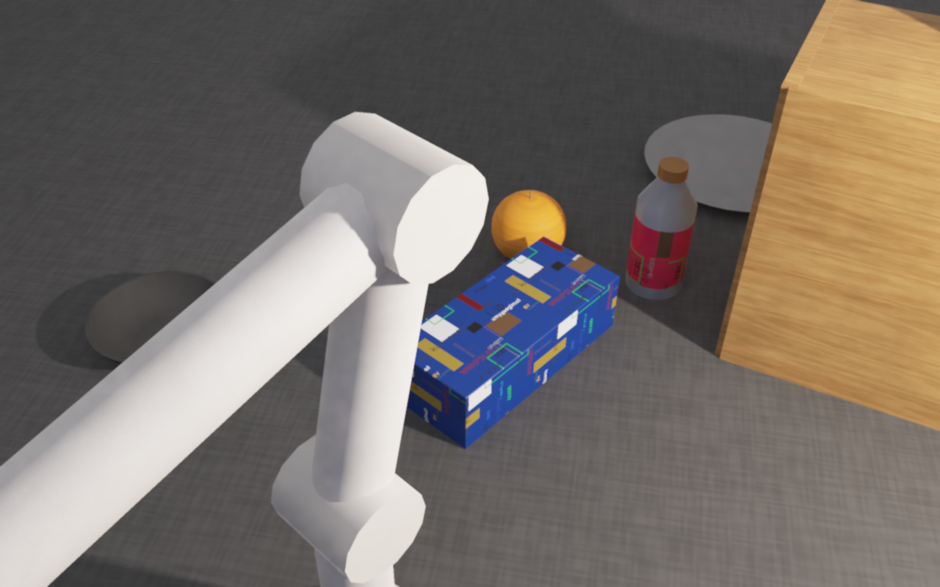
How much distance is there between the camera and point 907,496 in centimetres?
82.6

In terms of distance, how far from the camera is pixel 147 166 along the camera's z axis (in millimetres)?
1216

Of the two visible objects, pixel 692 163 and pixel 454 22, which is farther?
pixel 454 22

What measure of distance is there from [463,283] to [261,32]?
710 millimetres

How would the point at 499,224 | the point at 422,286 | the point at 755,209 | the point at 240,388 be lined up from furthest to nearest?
the point at 499,224 > the point at 755,209 > the point at 422,286 > the point at 240,388

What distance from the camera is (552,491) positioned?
2.710ft

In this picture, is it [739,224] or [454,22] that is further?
[454,22]

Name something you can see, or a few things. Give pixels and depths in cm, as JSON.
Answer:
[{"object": "bottle", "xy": [662, 232], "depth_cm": 96.6}]

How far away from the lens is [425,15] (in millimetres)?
1575

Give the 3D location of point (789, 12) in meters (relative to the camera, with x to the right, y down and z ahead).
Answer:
(0.544, -0.478, 1.596)

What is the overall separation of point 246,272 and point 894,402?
27.16 inches

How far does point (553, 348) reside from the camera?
2.970ft

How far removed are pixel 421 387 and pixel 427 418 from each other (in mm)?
39

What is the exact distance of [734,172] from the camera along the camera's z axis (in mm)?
1210

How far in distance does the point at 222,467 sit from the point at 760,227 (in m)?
0.530

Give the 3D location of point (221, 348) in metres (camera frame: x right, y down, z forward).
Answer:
(-0.110, 0.024, 0.415)

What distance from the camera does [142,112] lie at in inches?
51.97

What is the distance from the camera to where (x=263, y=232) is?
1.110 metres
